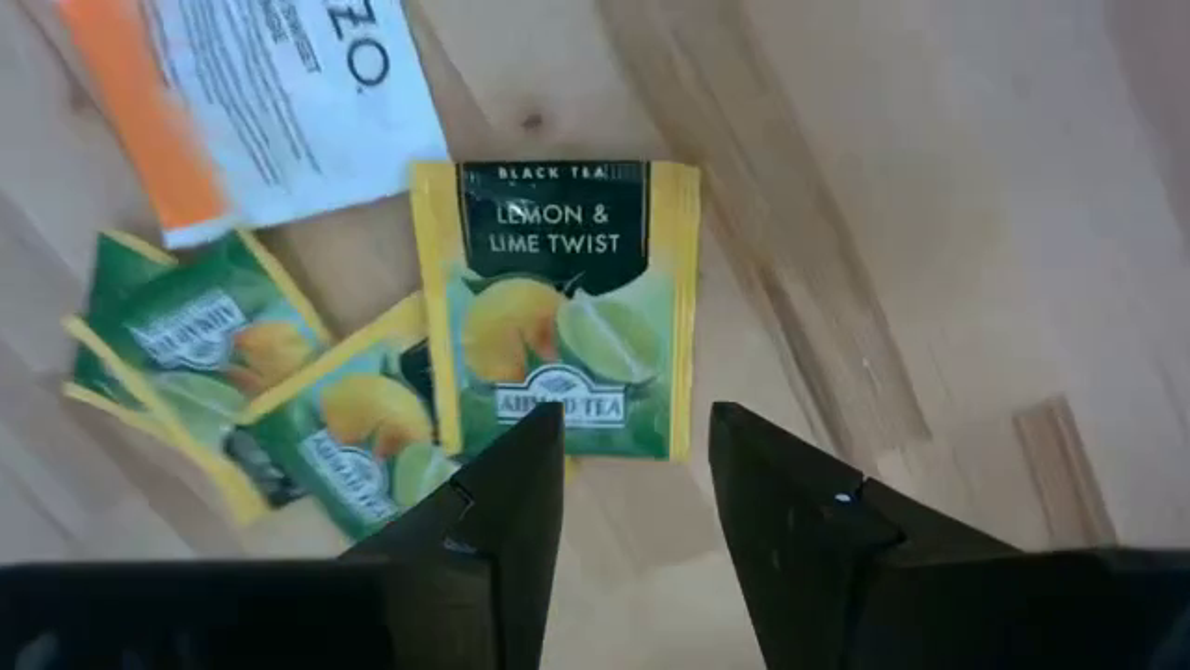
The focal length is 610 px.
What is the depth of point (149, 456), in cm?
19.8
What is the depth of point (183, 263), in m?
0.157
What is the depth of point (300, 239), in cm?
15.4
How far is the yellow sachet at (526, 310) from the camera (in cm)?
14.6
